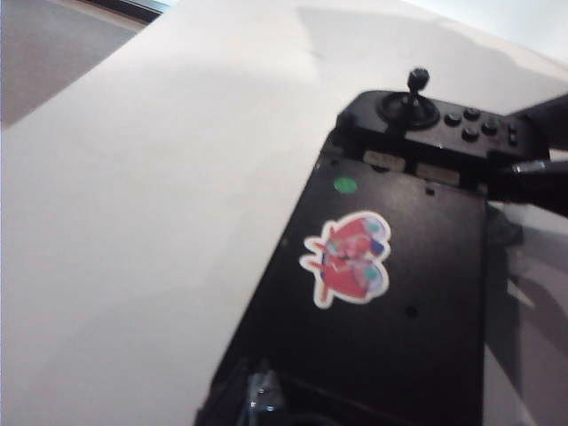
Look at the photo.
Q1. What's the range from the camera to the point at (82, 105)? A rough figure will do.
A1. around 9 inches

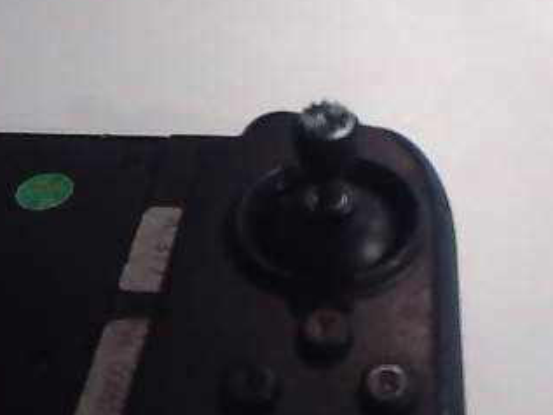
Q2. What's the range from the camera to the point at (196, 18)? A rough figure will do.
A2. around 9 inches

